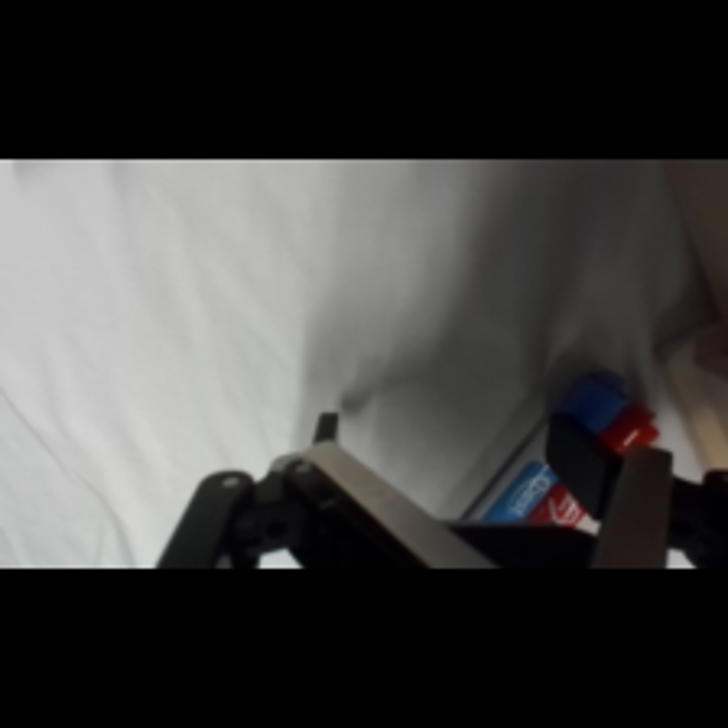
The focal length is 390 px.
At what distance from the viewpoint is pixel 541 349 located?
154 mm

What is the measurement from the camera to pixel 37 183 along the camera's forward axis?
0.149 meters

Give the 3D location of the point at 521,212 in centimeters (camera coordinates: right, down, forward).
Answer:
(5.5, -5.5, 13.7)

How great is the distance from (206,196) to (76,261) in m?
0.064

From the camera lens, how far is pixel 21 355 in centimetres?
17.8

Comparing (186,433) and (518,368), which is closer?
(518,368)

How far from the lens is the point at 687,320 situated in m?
0.145

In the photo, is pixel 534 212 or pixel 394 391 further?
pixel 394 391

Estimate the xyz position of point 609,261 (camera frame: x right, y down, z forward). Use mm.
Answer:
(87, -38, 140)

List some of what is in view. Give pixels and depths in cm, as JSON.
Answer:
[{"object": "white table", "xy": [196, 326], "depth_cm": 16.5}, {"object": "blue pen", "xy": [531, 492], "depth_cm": 15.2}]

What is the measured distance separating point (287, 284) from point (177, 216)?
48 millimetres

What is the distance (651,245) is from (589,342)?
0.038 m

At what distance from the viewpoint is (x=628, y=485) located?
0.299 feet

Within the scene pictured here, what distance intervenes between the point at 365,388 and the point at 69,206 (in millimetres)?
135

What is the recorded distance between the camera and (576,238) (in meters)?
0.139

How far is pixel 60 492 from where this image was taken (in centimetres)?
20.7

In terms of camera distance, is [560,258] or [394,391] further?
[394,391]

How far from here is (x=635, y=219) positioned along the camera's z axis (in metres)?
0.135
